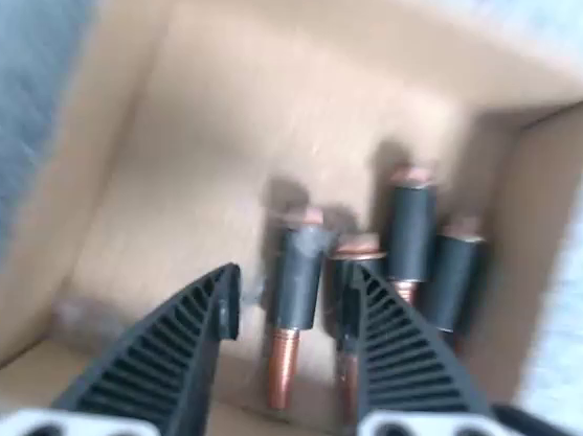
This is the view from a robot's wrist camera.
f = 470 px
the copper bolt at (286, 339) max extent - 2.9 centimeters.
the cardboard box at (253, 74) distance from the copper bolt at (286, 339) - 10.1 centimeters.
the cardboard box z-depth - 18.3 centimeters.
